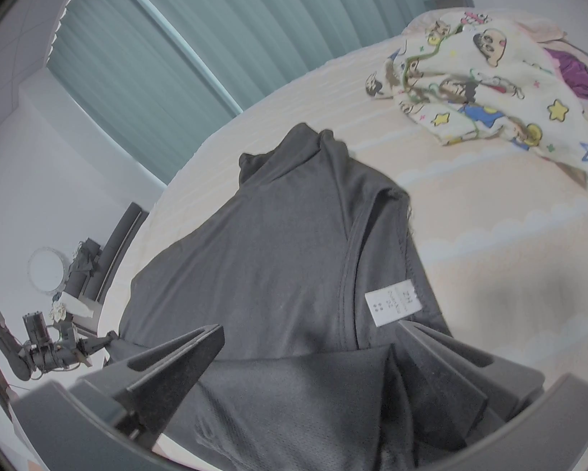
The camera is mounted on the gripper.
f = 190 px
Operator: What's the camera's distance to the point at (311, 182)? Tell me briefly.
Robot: It's roughly 21 cm from the lens.
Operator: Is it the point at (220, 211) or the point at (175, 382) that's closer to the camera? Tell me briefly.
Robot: the point at (175, 382)
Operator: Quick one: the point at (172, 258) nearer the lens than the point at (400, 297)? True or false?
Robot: false
